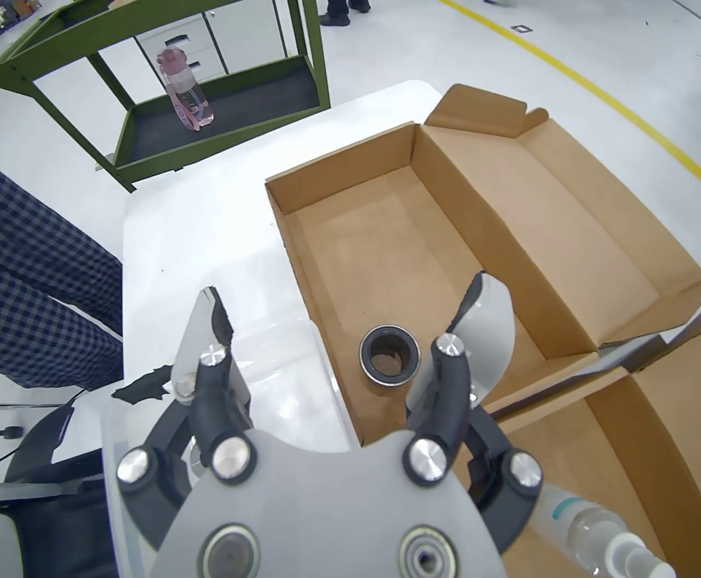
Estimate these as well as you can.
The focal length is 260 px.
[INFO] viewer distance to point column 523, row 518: 5.9 centimeters.
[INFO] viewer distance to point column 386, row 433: 24.9 centimeters.
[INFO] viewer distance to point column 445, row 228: 32.7 centimeters.
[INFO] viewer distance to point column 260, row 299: 33.5 centimeters.
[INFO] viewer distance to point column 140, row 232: 41.6 centimeters.
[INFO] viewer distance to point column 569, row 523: 14.0 centimeters.
